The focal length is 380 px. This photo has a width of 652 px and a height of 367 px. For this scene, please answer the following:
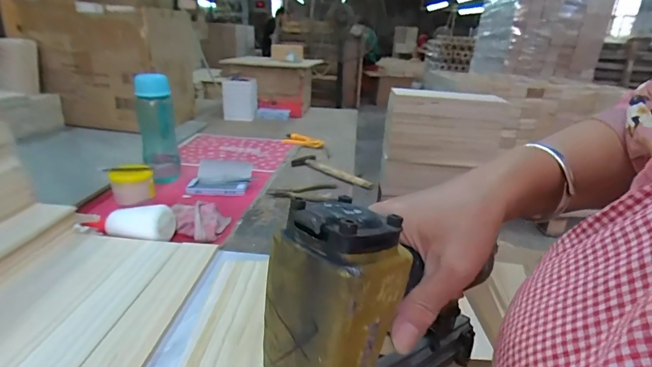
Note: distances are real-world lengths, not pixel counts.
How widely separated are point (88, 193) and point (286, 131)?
0.836 metres

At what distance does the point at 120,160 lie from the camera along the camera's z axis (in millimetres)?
921

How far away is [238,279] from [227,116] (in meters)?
1.128

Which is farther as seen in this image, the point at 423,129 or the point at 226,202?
the point at 423,129

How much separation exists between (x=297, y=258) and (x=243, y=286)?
253 mm

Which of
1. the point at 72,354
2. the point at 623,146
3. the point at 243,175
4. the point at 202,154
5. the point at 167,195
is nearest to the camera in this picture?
the point at 623,146

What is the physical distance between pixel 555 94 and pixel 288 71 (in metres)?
1.700

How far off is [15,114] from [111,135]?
0.272 meters

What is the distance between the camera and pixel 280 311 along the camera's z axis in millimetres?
193

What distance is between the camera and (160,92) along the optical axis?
779mm

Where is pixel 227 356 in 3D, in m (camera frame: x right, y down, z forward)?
(-0.086, 0.151, 0.330)

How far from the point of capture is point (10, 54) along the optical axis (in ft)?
3.630

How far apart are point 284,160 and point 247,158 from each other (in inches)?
4.13

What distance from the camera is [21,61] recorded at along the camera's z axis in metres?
1.089

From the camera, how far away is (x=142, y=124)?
81.0cm

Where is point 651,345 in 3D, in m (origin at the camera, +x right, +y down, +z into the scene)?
(0.104, 0.052, 0.120)

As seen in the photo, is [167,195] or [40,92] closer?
[167,195]

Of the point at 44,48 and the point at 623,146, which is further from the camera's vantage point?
the point at 44,48

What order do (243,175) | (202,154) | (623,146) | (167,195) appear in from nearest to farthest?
1. (623,146)
2. (167,195)
3. (243,175)
4. (202,154)

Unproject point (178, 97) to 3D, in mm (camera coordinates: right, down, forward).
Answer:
(-500, -292, 1275)

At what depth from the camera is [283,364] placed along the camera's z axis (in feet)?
0.636

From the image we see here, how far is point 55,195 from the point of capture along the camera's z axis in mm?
776

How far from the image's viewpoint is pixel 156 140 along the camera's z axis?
2.723 ft
